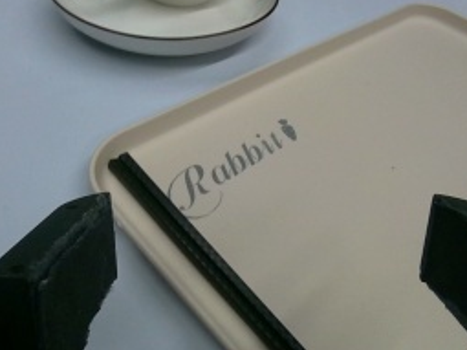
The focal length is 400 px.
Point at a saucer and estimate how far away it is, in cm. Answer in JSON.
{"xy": [103, 2], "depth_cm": 32.9}
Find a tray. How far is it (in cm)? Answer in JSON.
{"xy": [303, 160], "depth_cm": 24.6}
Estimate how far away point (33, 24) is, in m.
0.313
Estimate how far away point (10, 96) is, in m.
0.259
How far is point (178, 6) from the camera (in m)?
0.337
